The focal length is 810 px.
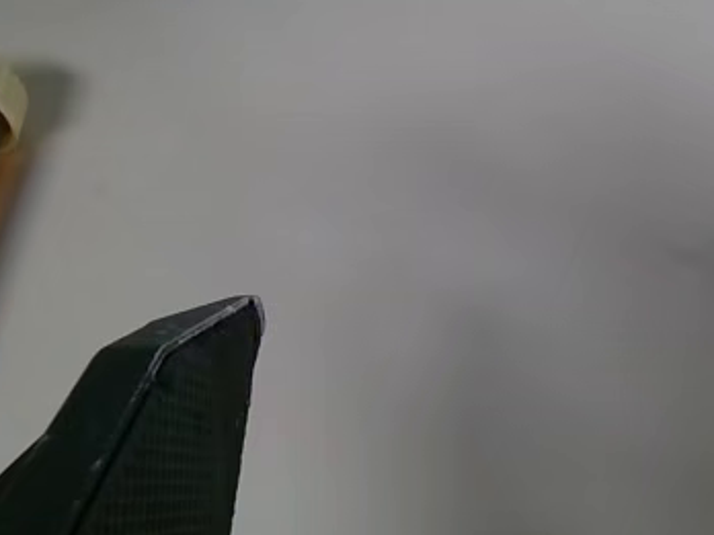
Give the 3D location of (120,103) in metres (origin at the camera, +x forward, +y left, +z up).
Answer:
(0.225, 0.062, 0.044)

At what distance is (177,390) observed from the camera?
0.077 m

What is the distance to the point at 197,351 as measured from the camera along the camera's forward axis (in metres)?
0.083

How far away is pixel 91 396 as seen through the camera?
0.072m

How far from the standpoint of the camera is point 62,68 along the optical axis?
0.235m

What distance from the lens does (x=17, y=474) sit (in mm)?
66

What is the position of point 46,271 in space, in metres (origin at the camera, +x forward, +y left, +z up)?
(0.204, 0.073, -0.001)

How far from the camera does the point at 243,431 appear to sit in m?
0.097

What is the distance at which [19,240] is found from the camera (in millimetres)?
209

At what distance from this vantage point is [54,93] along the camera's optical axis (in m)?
0.231

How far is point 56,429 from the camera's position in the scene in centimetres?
6.9

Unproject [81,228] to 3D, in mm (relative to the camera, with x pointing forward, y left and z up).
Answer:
(208, 67, 10)

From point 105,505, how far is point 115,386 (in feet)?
0.039
